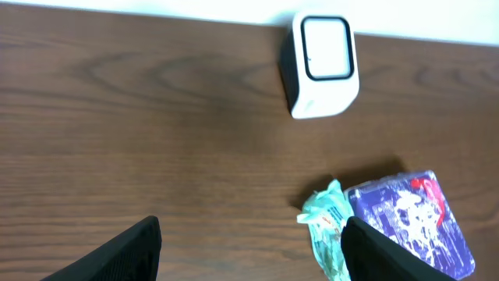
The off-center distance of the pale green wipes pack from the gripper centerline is 8.4 cm to the right.
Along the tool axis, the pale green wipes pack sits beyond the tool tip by 14.9 cm.
